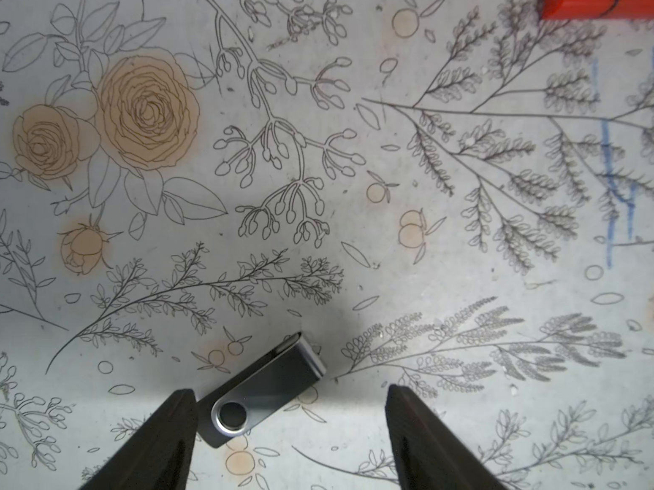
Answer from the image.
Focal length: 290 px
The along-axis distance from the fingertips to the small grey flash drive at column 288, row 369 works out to 12 mm.
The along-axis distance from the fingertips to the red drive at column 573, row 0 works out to 48 mm.
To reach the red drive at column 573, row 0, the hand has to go right.
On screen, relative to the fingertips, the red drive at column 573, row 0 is higher.
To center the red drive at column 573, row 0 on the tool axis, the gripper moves 89 mm right and 110 mm up.
